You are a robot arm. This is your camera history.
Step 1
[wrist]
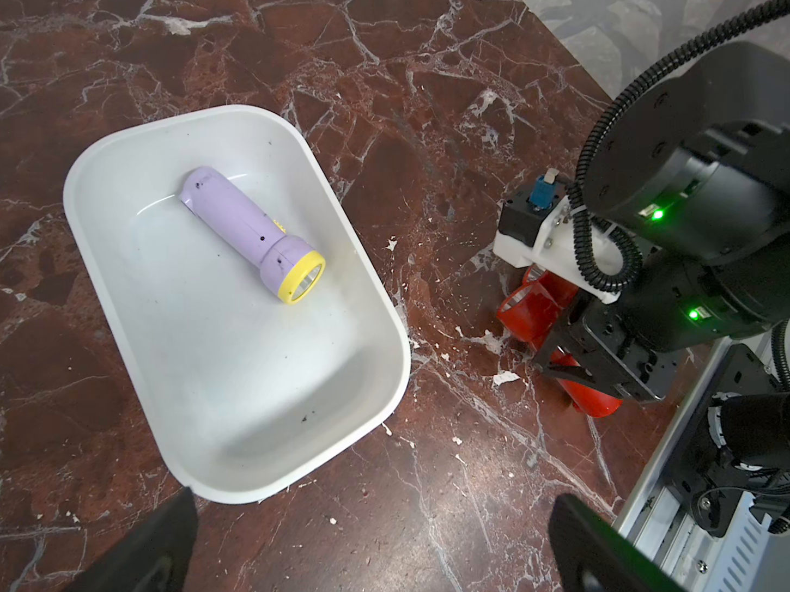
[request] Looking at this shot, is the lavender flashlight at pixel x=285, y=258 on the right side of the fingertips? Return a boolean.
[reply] false
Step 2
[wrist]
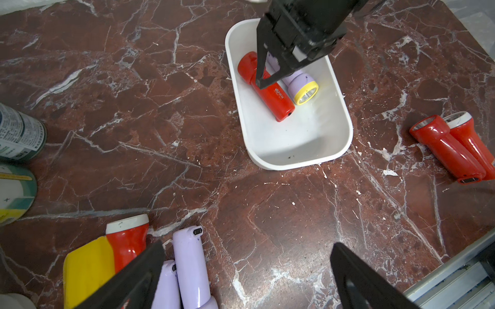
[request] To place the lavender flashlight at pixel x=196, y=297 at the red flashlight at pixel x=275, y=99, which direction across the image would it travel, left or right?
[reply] right
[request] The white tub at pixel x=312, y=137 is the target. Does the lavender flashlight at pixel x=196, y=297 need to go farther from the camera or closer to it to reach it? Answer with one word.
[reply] farther
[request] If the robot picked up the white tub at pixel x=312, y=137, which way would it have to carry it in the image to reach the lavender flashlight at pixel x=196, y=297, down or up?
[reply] down
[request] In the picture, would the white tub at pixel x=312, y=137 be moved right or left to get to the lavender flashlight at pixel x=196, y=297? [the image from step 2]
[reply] left
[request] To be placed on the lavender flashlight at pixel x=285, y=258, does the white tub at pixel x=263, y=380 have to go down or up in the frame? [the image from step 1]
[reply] up
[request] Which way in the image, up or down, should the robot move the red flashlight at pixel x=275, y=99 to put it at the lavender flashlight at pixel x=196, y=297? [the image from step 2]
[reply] down
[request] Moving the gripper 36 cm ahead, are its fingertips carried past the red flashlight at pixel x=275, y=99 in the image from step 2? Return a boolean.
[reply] true
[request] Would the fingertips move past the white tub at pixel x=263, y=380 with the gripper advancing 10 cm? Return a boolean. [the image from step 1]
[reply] false
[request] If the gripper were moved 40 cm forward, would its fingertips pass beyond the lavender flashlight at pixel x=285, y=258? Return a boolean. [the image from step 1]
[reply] true
